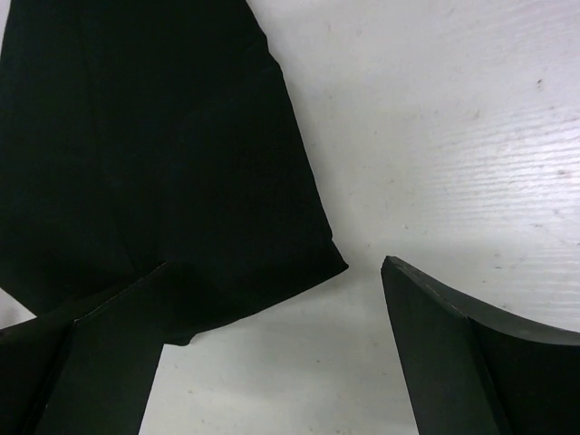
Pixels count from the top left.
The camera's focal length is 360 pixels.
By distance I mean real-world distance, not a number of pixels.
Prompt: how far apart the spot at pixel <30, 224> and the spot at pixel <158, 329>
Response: About 0.241 metres, straight-line.

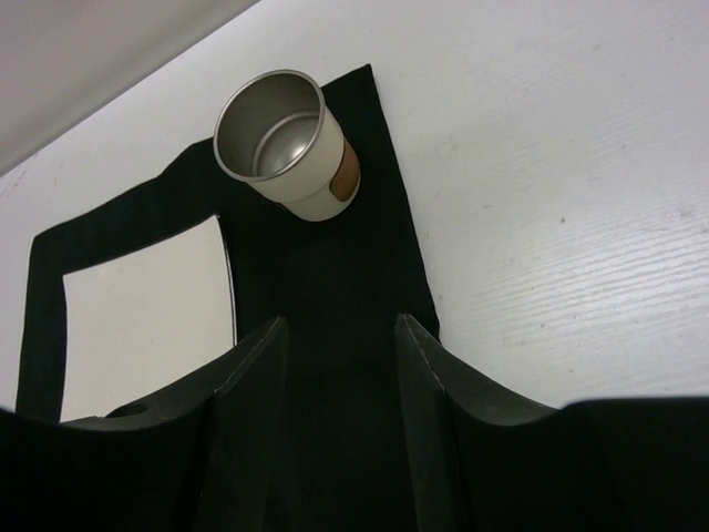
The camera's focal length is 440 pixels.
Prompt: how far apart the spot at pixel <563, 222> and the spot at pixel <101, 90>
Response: About 0.536 metres, straight-line.

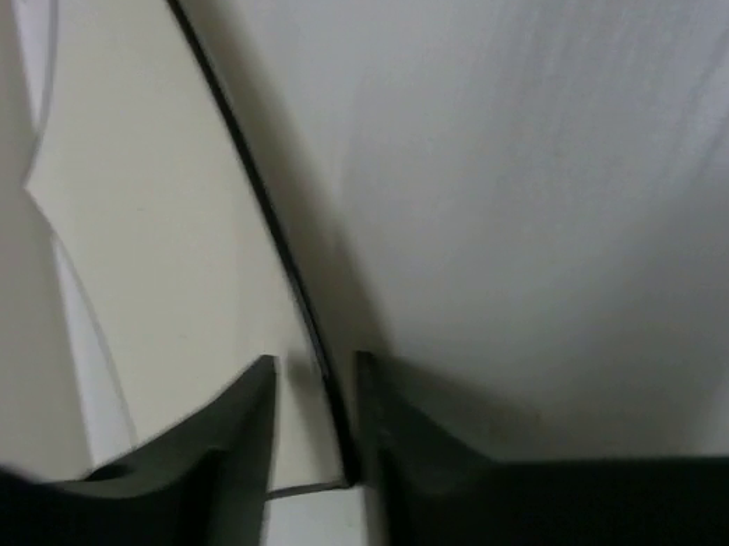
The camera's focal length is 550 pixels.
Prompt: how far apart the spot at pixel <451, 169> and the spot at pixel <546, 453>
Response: About 0.062 metres, straight-line.

